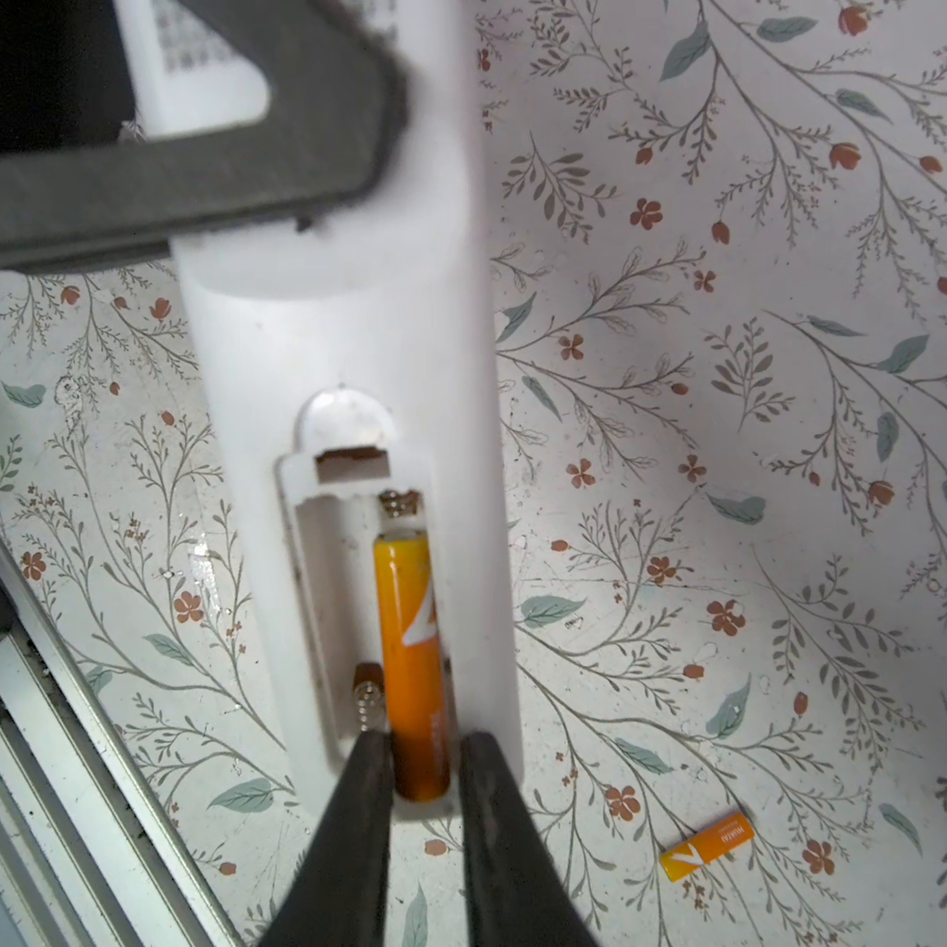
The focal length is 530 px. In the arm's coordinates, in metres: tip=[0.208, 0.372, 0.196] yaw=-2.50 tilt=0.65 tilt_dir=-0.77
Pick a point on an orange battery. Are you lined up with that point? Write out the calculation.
Orange battery: at (729, 833)
Where the gripper would land, going straight down: (421, 762)
Offset right in the image ≈ 0.120 m
Offset up in the image ≈ -0.081 m
Image right, in the arm's axes = (cos(yaw), sin(yaw)) = (cos(-2.50), sin(-2.50)) = (-0.801, -0.598)
Image up, in the arm's axes = (-sin(yaw), cos(yaw)) = (0.598, -0.801)
Move = offset right · image right + offset up · image up = 0.120 · (-0.801, -0.598) + (-0.081) · (0.598, -0.801) = (-0.145, -0.007) m
New position = tip + move = (0.208, 0.372) + (-0.145, -0.007) = (0.063, 0.365) m
Distance to move = √((-0.145)² + (-0.007)²) = 0.145 m
Lined up (within 0.02 m)? 0.145 ≥ 0.02, so no
